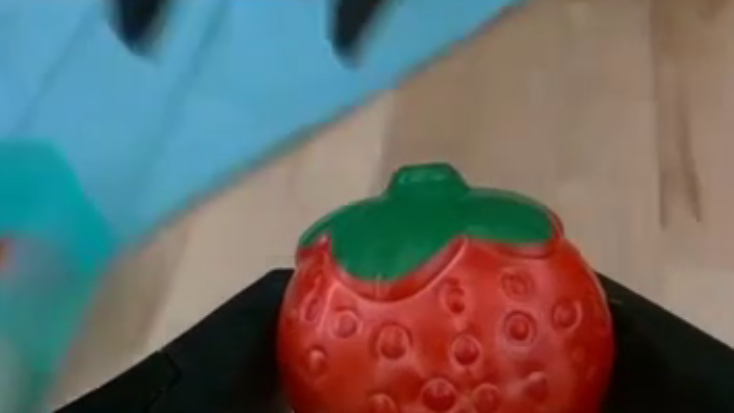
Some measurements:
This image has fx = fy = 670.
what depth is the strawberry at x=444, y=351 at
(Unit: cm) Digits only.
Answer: 7.1
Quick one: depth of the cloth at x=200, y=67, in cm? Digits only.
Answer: 42.1
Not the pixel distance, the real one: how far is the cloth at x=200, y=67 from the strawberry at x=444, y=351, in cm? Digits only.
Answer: 38.3
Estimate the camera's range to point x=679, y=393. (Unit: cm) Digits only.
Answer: 7.3
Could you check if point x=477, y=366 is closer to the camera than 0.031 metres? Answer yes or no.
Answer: No.
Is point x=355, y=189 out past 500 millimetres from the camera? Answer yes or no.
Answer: No.
